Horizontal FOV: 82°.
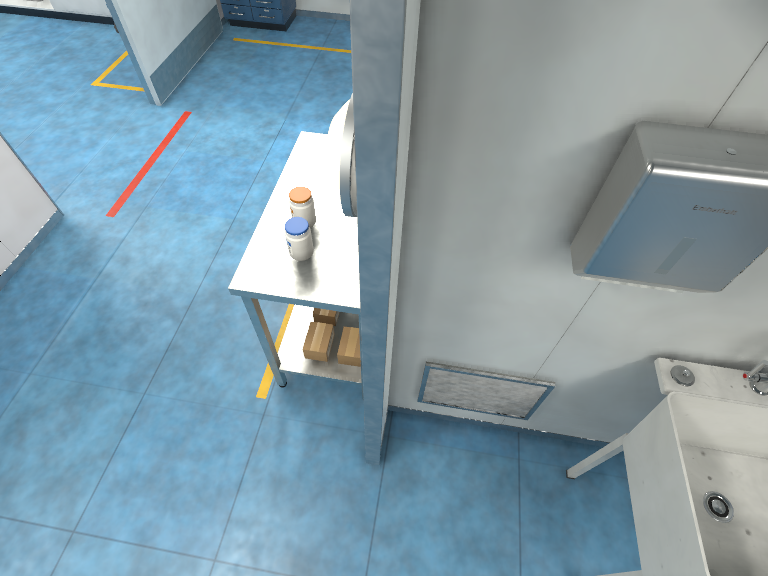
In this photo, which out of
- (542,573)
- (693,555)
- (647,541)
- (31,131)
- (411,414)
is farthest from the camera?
(31,131)

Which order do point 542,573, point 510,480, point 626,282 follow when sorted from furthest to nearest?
point 510,480 > point 542,573 > point 626,282

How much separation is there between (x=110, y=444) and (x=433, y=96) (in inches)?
81.55

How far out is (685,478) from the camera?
3.780 feet

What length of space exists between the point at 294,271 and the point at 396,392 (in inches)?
29.79

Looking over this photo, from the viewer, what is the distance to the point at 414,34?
0.685 meters

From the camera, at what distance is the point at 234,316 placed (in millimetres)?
2418

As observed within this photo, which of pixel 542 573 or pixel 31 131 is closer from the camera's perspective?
pixel 542 573

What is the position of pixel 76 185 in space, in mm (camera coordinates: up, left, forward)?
(695, 2086, 3002)

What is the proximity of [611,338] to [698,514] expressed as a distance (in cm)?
62.7

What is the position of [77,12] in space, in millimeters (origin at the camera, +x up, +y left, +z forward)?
(2658, 2957, 4268)

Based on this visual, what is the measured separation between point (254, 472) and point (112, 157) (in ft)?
8.370

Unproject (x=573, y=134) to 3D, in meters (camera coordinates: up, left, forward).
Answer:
(0.292, -0.360, 0.841)

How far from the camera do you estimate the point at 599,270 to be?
93.5 cm

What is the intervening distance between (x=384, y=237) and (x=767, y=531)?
1.563m

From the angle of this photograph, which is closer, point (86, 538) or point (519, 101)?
point (519, 101)

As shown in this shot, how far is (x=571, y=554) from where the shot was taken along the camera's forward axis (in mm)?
1791

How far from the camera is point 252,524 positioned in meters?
1.827

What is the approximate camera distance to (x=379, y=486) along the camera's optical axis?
6.316 feet

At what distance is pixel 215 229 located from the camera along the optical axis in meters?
2.794

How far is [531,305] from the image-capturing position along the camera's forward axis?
1287mm

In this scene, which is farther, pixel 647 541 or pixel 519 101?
pixel 647 541

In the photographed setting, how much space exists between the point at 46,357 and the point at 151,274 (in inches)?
25.62
